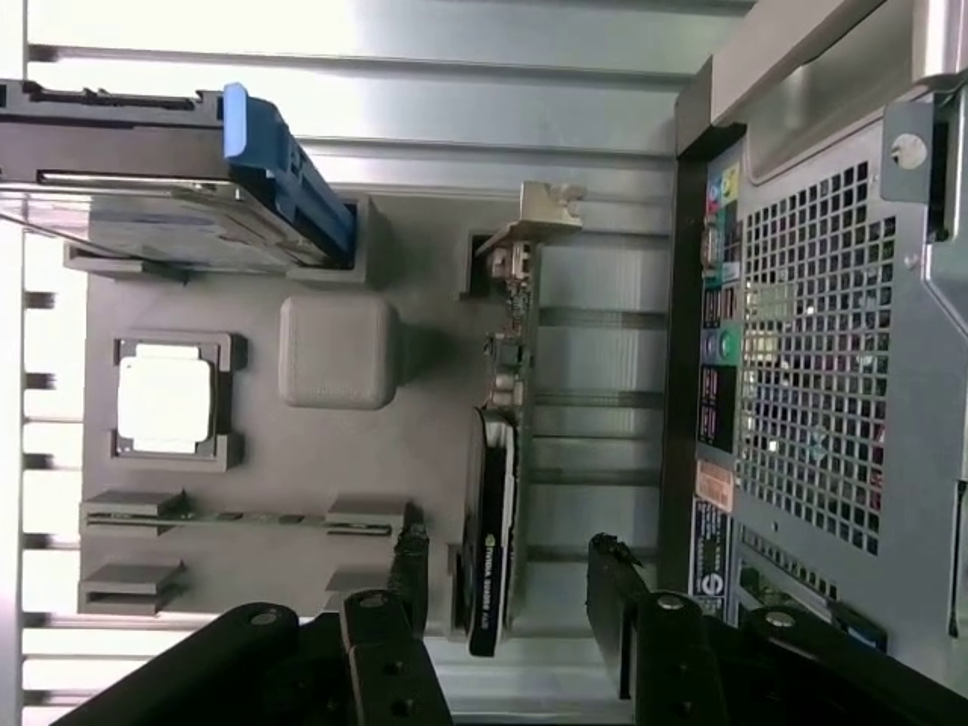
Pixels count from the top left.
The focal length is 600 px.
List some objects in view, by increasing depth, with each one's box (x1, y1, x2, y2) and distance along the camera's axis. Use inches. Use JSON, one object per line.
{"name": "hard drive", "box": [0, 80, 355, 274], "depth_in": 5.5}
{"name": "gray rounded block", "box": [278, 292, 401, 410], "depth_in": 5.9}

